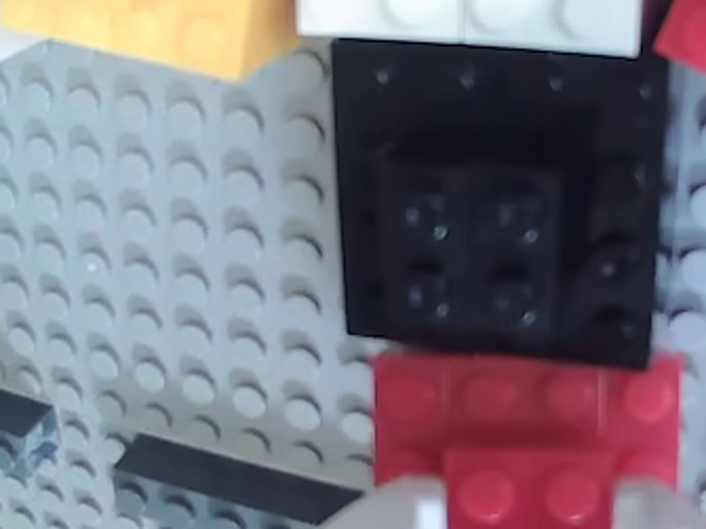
Operator: The spot at pixel column 331, row 194 farther than the spot at pixel column 458, row 281 by? No need to be exact.
Robot: approx. 1 in
